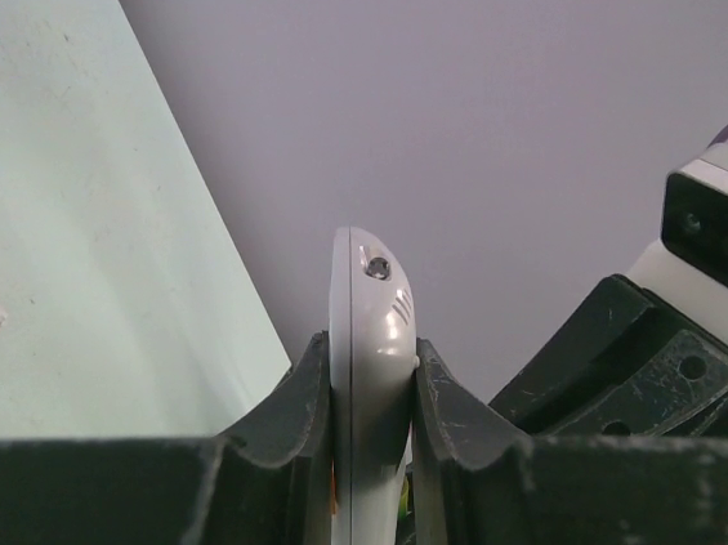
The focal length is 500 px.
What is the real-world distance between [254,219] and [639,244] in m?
0.591

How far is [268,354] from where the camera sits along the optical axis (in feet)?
2.325

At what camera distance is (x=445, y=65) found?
0.721 metres

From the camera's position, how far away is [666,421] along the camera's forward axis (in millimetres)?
165

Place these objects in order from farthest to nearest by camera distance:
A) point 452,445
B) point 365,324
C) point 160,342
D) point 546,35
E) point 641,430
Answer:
point 546,35, point 160,342, point 641,430, point 365,324, point 452,445

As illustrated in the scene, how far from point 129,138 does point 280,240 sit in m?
0.280

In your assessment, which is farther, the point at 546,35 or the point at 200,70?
the point at 200,70

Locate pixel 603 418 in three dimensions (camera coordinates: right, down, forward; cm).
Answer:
(8.7, 5.3, 17.7)

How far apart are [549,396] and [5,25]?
543 millimetres

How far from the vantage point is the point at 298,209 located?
2.597ft

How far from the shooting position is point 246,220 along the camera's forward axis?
31.69 inches

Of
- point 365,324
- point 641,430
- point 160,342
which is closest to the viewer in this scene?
point 365,324

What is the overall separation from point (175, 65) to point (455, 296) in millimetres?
555

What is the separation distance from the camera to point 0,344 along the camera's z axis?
0.332m

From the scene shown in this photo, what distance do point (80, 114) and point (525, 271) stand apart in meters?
0.608

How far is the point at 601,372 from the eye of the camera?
190 millimetres

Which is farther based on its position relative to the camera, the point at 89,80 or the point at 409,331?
the point at 89,80

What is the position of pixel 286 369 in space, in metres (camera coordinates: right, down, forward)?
(-0.114, 0.143, 0.751)

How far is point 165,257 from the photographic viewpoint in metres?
0.556

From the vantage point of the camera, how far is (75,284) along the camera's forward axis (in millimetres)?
415

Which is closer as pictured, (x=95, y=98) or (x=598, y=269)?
(x=95, y=98)

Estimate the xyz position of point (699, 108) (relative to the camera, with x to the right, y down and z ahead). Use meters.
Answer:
(0.472, -0.231, 0.685)

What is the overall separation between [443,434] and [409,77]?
723 millimetres
